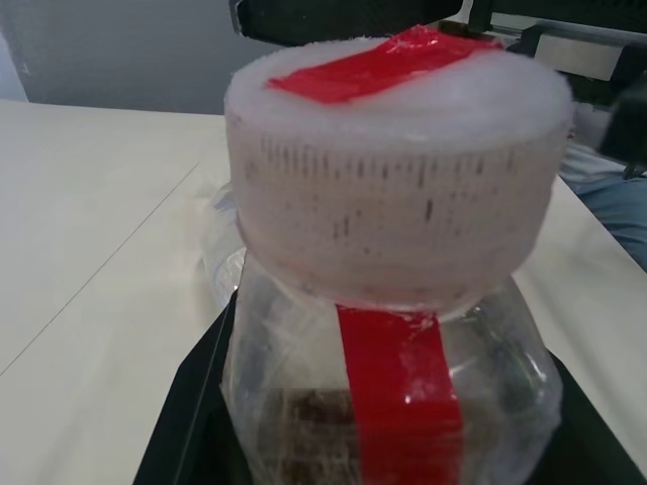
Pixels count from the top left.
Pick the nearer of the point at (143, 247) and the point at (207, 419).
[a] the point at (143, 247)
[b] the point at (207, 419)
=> b
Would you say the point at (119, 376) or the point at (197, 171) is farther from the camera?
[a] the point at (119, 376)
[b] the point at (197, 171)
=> b
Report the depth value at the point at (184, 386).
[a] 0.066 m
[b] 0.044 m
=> a
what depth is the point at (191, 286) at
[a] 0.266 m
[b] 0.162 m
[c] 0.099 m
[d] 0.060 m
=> a
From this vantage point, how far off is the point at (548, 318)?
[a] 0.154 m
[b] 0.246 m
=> b
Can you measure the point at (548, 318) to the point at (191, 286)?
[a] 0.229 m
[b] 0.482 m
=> a
